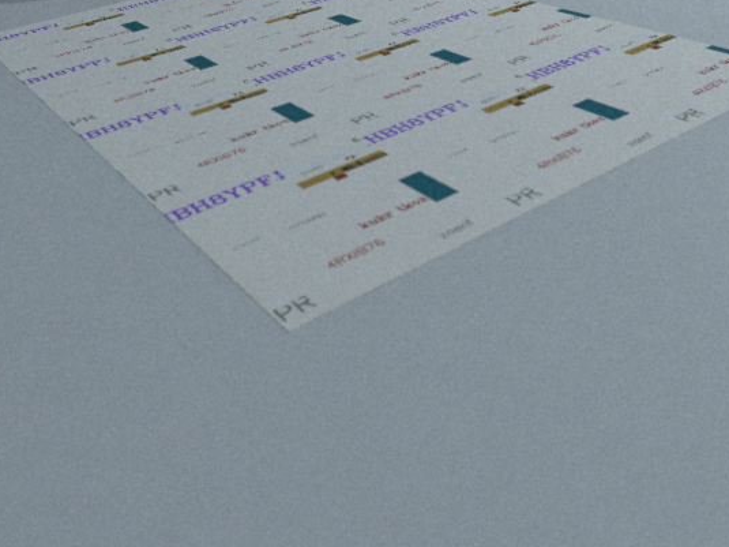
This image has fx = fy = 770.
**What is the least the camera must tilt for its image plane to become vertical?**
35°

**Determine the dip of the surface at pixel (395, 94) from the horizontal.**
0°

